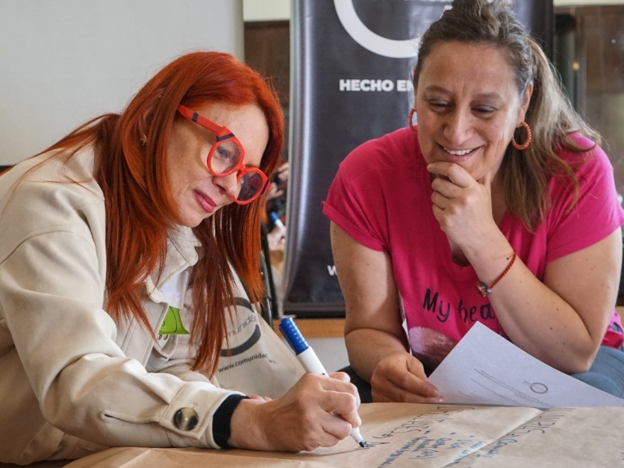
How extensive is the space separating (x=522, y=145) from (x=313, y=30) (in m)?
1.00

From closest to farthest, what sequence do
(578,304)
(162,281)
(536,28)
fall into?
(162,281) → (578,304) → (536,28)

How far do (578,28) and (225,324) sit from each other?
2452mm

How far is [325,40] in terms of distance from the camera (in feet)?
7.64

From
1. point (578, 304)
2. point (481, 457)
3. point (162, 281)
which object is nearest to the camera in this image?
point (481, 457)

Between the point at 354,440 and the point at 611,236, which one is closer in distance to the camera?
the point at 354,440

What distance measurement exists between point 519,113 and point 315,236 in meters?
1.00

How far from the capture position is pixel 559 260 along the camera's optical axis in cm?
146

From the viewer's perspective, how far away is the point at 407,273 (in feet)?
4.95

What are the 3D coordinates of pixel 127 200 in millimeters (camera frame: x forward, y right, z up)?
(1055, -242, 44)

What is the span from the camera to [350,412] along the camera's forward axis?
0.86 meters

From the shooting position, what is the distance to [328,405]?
2.80 ft

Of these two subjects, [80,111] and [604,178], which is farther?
[80,111]

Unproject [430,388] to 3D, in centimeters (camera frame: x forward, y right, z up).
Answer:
(120, 17, -23)

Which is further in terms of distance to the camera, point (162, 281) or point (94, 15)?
point (94, 15)

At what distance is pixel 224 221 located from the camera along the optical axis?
1.29 metres

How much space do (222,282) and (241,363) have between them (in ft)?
0.50

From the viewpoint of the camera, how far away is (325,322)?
8.56ft

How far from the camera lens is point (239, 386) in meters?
1.34

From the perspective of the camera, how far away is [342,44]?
233 cm

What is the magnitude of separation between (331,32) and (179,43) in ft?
2.80

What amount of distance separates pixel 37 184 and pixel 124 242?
0.14 m

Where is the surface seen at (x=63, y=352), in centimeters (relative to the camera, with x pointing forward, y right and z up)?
(83, -26, -12)
